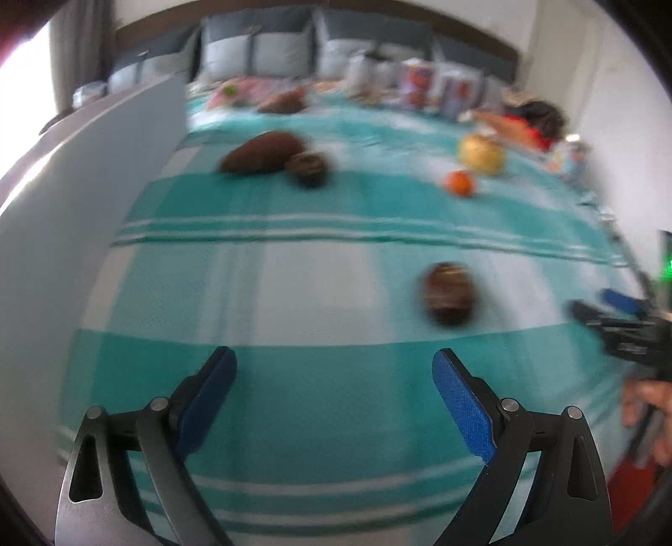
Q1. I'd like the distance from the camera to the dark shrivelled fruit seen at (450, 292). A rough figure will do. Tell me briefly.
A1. Roughly 14 cm from the viewpoint.

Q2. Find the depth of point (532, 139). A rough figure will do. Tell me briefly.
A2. Roughly 47 cm.

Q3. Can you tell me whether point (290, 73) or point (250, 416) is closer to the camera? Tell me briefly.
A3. Point (250, 416), by the look of it.

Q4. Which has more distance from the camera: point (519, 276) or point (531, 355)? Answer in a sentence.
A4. Point (519, 276) is further away.

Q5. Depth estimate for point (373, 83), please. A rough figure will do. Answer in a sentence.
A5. It's roughly 39 cm from the lens.

